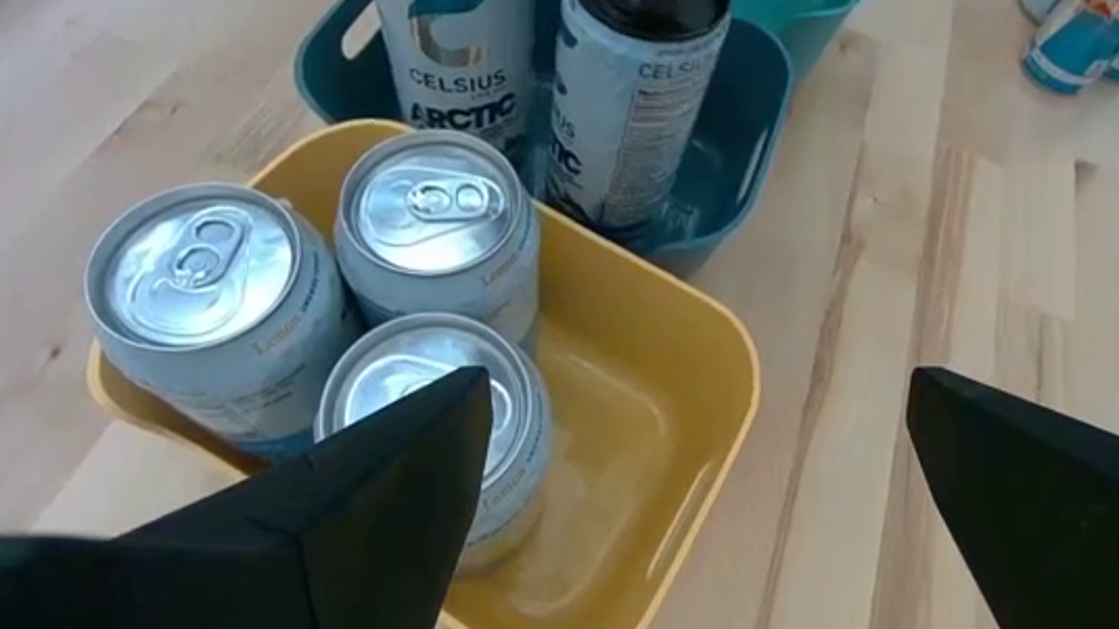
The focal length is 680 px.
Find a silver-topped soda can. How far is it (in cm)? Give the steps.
Pixel: (226, 322)
Opposite edges: (167, 401), (288, 210)
Apparent span = sqrt((288 - 167)**2 + (401 - 210)**2) = 226 px
Physical span ~ 6.2 cm
Distance = focal length * physical span / apparent span = 680 * 6.2 / 226 = 18.7 cm
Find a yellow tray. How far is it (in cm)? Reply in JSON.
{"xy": [649, 362], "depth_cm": 30.0}
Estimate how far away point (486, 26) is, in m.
0.24
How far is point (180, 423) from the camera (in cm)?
22.7
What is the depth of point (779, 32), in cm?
35.6
